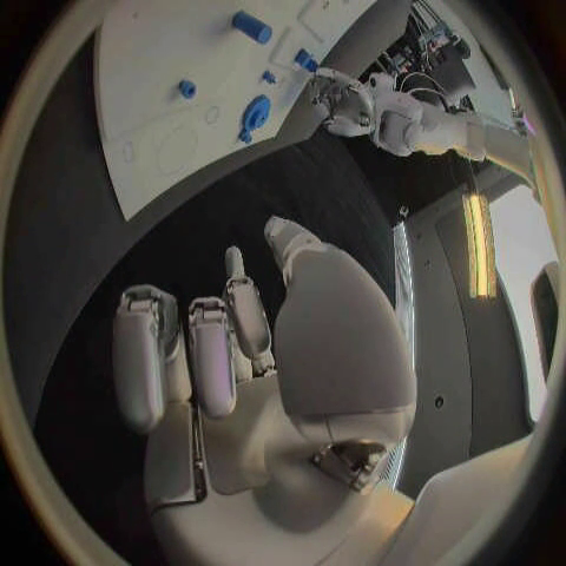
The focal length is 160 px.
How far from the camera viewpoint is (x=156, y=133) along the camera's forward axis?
0.366 feet

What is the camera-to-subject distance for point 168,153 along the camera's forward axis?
148 mm

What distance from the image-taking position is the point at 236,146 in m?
0.274

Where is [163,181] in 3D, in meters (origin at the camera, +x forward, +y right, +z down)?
(0.175, -0.166, -0.117)

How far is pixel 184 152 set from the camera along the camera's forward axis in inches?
6.79

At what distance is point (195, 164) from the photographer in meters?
0.212

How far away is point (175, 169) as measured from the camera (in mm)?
180

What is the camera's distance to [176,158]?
0.548ft

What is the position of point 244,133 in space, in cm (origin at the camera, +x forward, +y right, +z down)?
(24.4, -6.4, -22.4)

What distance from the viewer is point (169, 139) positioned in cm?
13.3

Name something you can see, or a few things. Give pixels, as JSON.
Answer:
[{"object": "blue cylinder", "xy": [250, 26]}, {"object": "board", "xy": [164, 71]}]
